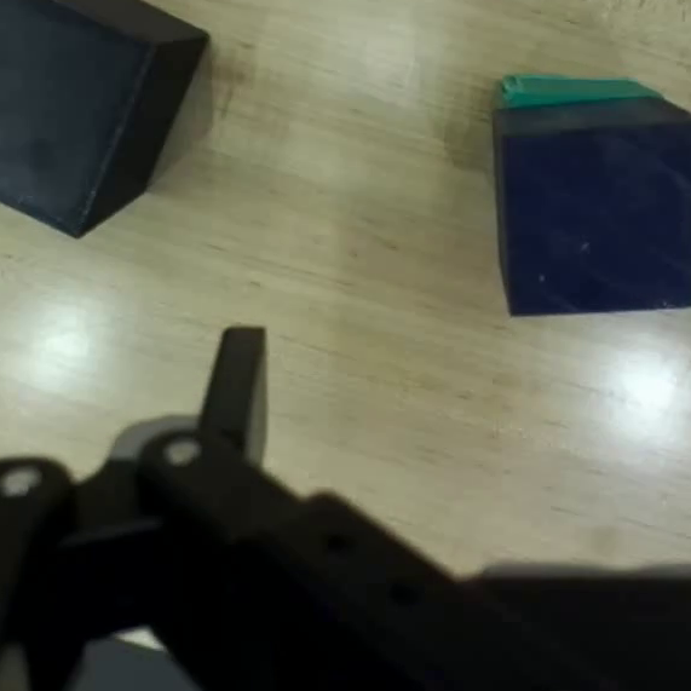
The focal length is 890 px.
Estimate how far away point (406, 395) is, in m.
0.350
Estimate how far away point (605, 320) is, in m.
0.335
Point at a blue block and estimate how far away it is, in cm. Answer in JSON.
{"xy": [602, 214], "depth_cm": 23.8}
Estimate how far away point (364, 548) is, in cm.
8.9
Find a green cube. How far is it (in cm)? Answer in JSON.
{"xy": [571, 90], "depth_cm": 28.8}
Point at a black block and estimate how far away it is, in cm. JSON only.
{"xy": [22, 82], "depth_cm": 25.9}
